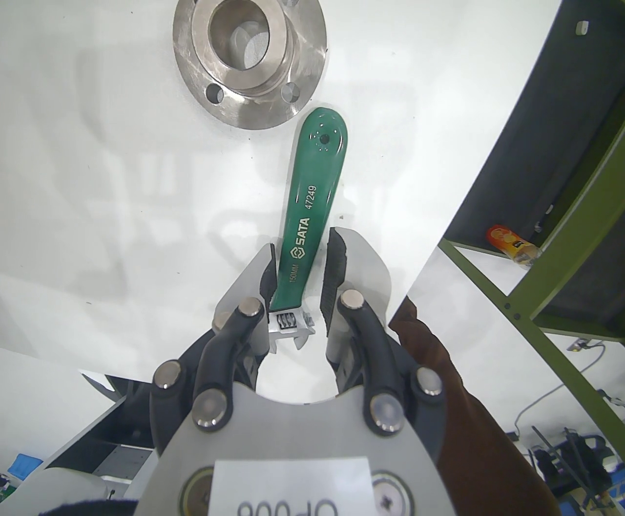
The spot at <167, 24> — depth in centimeters? Roughly is fine. Spell it out.
eight centimetres
For my depth test, please say which of the spot at <468, 42> and the spot at <172, 161> is the farther object.
the spot at <172, 161>
Let me know the depth of the spot at <214, 170>. (Unit: centimeters) Roughly is fine. Spell it out.
eleven centimetres
How far is the spot at <504, 215> from me, looking through this camera in centimeters? Roughly is fine. Spell it out.
sixty-five centimetres
